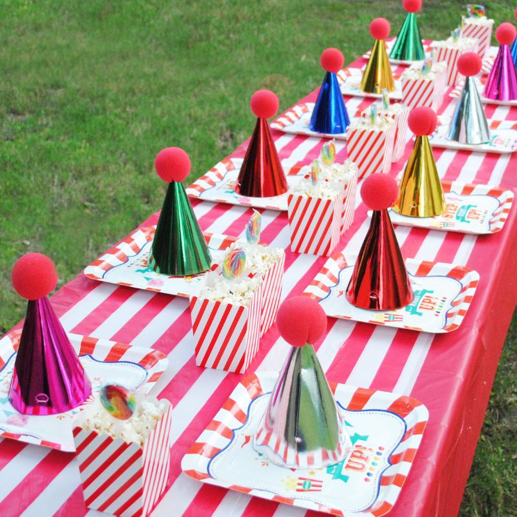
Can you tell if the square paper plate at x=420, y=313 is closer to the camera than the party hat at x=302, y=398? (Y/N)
N.

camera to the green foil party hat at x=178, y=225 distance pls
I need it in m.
The camera is 1.548 m from the green foil party hat at x=178, y=225.

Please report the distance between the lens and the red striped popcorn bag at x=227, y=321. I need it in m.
Depth: 1.358 m.

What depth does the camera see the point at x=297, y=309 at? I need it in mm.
About 1183 mm.

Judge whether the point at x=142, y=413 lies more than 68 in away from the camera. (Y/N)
N.

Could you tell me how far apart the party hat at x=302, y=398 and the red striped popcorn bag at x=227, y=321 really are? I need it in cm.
Estimated: 17.6 cm.

